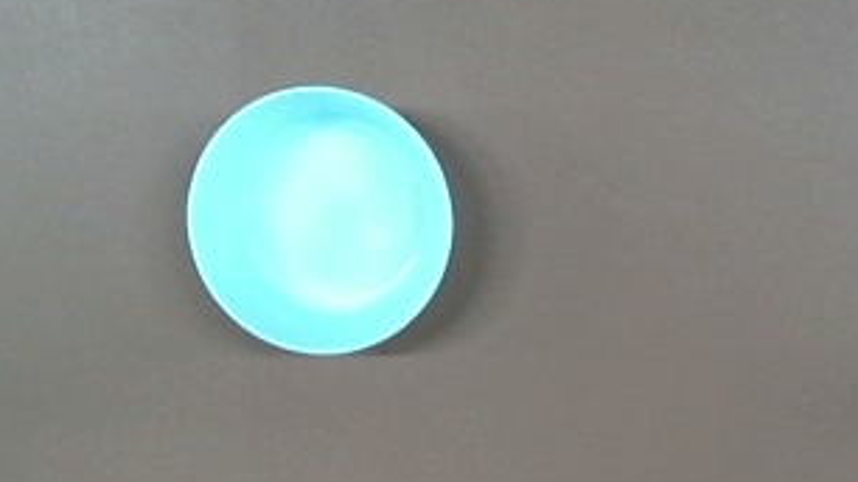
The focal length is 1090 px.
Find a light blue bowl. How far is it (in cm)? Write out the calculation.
Position in the image: (323, 228)
Edge pixels: (259, 99), (379, 340)
Size in pixels = √((379 - 259)² + (340 - 99)²) = 269 px
Real size ≈ 12.0 cm
Distance from the camera = focal length · real size / size in pixels = 1090 · 12.0 / 269 = 48.6 cm
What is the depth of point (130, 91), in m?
0.519
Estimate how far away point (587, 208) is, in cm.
52.2
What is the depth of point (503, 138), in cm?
51.7
